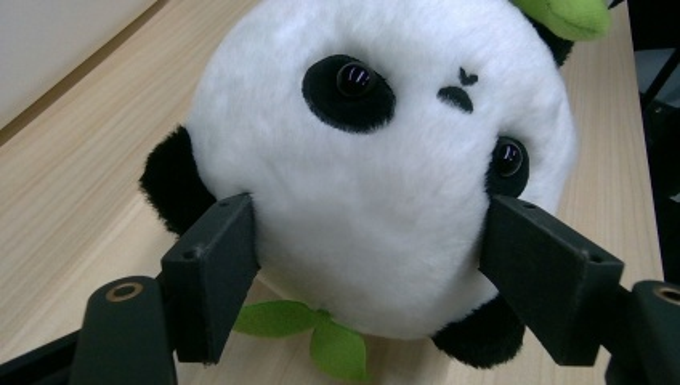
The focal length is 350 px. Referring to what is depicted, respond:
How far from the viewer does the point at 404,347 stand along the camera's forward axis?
0.495ft

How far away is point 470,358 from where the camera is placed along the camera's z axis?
107mm

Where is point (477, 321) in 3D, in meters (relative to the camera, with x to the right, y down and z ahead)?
(0.042, 0.040, 0.107)

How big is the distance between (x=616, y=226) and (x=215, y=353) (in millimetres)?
220

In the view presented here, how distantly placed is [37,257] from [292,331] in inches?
5.18

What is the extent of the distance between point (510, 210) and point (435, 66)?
0.130 ft

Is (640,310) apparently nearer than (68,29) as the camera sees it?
Yes

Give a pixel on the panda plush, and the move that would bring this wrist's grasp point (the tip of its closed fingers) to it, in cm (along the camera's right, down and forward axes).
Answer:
(377, 199), offset (0.0, -0.6, -2.5)

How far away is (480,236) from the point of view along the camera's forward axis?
0.283ft

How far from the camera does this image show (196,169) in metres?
0.091

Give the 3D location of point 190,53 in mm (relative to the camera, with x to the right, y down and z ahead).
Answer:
(-103, -95, 237)

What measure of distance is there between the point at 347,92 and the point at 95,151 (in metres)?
0.168

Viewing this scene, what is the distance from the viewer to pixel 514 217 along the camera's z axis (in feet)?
0.251

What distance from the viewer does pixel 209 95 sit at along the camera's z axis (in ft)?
0.305

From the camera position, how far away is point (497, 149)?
3.68 inches

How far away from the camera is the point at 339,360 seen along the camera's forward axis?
0.120 meters

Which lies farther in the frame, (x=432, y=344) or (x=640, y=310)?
(x=432, y=344)

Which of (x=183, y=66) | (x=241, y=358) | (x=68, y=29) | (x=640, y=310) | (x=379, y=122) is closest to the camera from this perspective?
(x=640, y=310)
